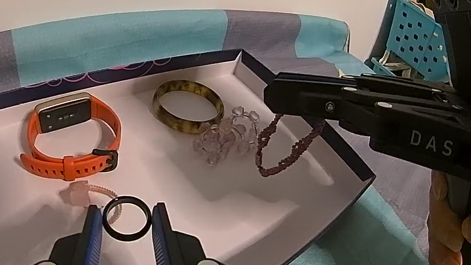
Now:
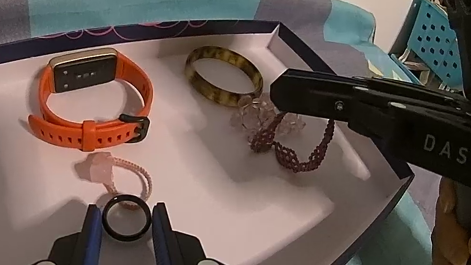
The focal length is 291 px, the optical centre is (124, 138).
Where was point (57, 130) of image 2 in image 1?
[43, 165]
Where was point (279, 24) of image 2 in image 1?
[241, 51]
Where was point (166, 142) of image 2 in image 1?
[137, 168]
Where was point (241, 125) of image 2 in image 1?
[202, 149]
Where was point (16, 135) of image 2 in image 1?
[11, 171]
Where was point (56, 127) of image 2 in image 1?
[43, 163]
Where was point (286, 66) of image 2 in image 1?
[251, 89]
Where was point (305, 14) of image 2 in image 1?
[274, 35]
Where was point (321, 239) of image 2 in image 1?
[279, 242]
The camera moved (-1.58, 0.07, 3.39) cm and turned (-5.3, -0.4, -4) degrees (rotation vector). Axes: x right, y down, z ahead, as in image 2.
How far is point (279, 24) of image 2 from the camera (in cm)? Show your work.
In image 1: (241, 51)
Lens distortion: too large to triangulate
Depth by eye ≈ 23.3 cm
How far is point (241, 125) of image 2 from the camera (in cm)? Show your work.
In image 1: (202, 149)
Lens distortion: too large to triangulate
Depth by eye ≈ 17.5 cm
